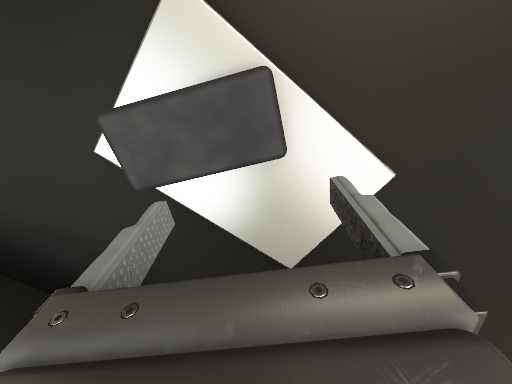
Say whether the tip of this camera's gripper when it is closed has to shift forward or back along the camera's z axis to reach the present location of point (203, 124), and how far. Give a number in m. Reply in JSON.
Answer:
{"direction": "forward", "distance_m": 0.039}

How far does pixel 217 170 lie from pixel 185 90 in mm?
73

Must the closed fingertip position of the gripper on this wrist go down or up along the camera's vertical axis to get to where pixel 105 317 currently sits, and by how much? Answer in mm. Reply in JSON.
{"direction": "down", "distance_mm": 27}

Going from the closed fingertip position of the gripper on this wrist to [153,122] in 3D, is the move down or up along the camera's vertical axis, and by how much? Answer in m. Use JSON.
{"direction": "up", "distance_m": 0.067}

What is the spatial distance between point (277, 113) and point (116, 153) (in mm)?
151

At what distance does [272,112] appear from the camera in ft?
0.615

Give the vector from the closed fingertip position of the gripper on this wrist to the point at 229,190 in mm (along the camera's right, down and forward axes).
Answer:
(-25, -8, 101)

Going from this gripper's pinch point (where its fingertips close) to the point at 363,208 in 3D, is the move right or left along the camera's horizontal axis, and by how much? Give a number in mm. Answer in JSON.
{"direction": "right", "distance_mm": 57}

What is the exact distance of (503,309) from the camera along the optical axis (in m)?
0.367

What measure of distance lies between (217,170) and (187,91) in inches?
2.82

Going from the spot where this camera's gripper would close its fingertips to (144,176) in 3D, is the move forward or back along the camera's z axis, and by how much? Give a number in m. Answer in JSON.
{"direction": "forward", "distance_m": 0.061}

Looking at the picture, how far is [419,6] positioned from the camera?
0.624 feet

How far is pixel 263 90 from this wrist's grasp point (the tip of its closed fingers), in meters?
0.094

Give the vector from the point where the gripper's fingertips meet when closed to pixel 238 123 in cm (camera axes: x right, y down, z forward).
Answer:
(-1.0, -6.6, 3.9)

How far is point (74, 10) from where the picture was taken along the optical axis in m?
0.191

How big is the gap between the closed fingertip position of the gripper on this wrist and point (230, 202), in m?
0.111

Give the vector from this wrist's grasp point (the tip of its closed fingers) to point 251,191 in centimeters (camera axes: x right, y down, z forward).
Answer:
(0.0, -0.7, 10.1)

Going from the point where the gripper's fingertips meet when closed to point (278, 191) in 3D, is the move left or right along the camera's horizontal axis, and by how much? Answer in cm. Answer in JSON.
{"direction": "right", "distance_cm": 3.1}

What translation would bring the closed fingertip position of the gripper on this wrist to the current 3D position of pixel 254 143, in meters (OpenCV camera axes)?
(0.004, -0.050, 0.046)

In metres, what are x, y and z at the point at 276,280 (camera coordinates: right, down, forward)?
(0.006, 0.024, 0.061)
